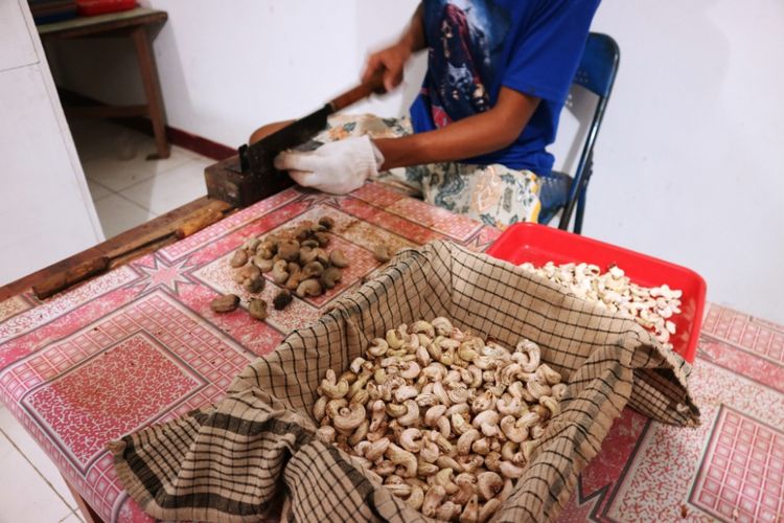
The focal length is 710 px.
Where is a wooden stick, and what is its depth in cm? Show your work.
Position in the image: (120, 253)
Edge pixels: (32, 291), (223, 213)
Apparent size = sqrt((223 - 32)^2 + (291 - 213)^2) = 206 px
True size ≈ 29.6 cm
Distance from the camera = focal length * true size / apparent size = 710 * 29.6 / 206 = 102.0 cm
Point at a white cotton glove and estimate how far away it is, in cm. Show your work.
Position in the image: (333, 164)
Edge pixels: (276, 167), (383, 159)
Apparent size = sqrt((383 - 276)^2 + (167 - 159)^2) = 107 px
True size ≈ 17.8 cm
Distance from the camera = focal length * true size / apparent size = 710 * 17.8 / 107 = 118.1 cm
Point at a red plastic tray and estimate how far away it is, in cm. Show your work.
Position in the image: (602, 256)
Edge pixels: (508, 229), (702, 309)
Apparent size = sqrt((702 - 508)^2 + (309 - 229)^2) = 210 px
True size ≈ 30.4 cm
Distance from the camera = focal length * true size / apparent size = 710 * 30.4 / 210 = 102.8 cm
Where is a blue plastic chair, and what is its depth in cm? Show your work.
Position in the image: (602, 87)
Edge pixels: (558, 227), (606, 35)
Apparent size = sqrt((606 - 558)^2 + (227 - 35)^2) = 198 px
True size ≈ 39.2 cm
Distance from the camera = focal length * true size / apparent size = 710 * 39.2 / 198 = 140.6 cm
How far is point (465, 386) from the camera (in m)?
0.810
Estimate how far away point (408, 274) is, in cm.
85.6
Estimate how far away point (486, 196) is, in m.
1.267
